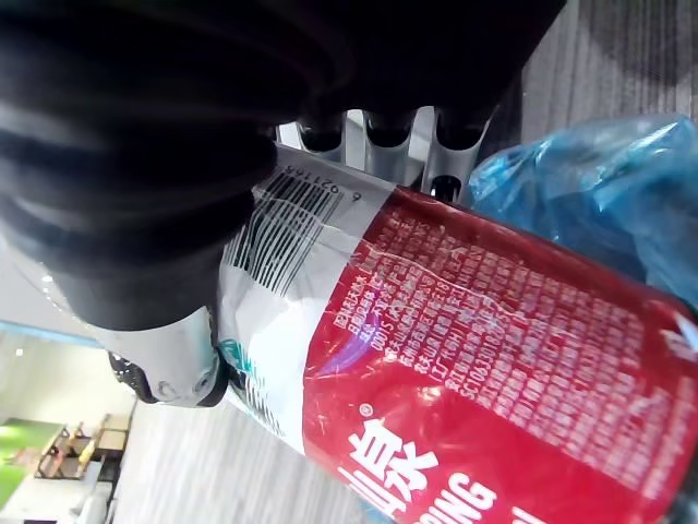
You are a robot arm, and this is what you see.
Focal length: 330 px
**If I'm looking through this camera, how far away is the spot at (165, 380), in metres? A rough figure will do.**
Somewhere near 0.08 m.

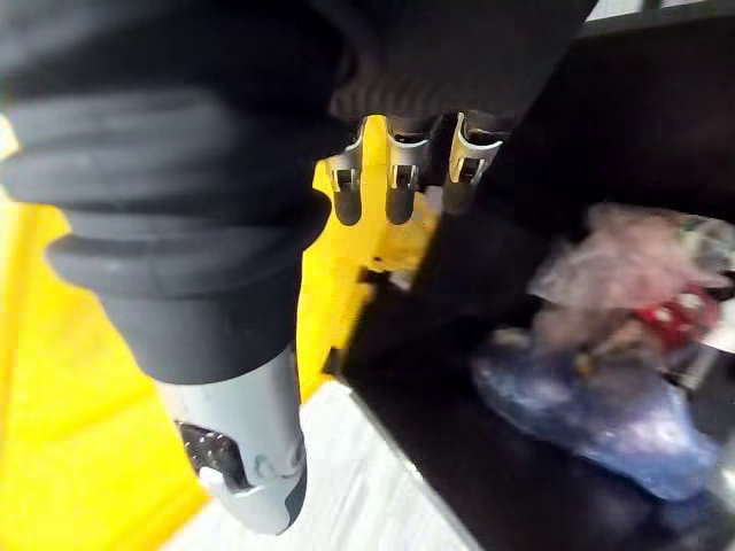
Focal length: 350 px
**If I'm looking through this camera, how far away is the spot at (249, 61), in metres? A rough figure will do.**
Somewhere near 0.04 m.

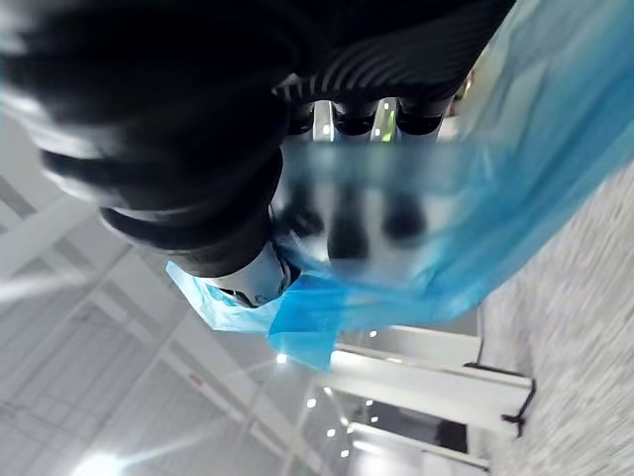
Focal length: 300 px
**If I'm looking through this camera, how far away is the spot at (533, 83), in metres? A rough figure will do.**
Somewhere near 0.13 m.

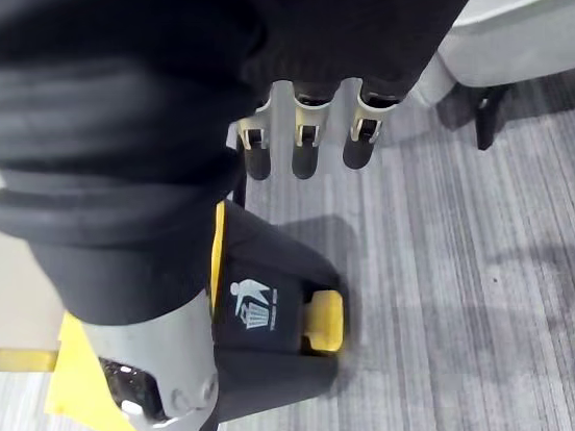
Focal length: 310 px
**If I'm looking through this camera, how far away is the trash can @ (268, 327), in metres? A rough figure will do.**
Somewhere near 0.53 m.

